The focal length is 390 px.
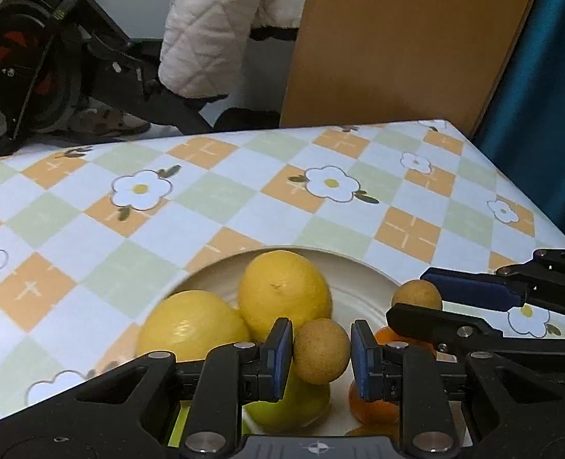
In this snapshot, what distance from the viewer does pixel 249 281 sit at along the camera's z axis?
21.6 centimetres

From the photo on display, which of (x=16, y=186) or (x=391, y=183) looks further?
(x=391, y=183)

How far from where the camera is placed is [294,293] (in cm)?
20.5

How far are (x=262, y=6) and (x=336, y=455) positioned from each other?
0.74m

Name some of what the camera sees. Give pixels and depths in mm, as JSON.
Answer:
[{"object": "small brown fruit", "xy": [322, 351], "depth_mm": 144}, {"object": "checked tablecloth", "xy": [70, 260], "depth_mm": 265}, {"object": "white plate", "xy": [354, 267], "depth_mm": 267}]

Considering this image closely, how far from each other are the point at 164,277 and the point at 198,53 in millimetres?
524

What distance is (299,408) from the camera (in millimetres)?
175

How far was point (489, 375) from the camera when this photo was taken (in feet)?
0.26

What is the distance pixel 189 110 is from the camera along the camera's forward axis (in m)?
0.99

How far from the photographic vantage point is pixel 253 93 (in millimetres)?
1194

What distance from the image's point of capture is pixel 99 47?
689mm

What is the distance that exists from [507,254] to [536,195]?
0.26 m

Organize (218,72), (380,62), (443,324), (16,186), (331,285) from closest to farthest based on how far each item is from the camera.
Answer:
(443,324) < (331,285) < (16,186) < (380,62) < (218,72)

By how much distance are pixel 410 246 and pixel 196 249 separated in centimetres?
18.1

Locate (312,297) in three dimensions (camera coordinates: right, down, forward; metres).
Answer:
(0.016, 0.037, 0.208)

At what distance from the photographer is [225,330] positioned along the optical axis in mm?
190

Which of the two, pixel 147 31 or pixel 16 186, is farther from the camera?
pixel 147 31

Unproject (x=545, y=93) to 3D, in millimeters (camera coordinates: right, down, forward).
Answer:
(380, -204, 448)
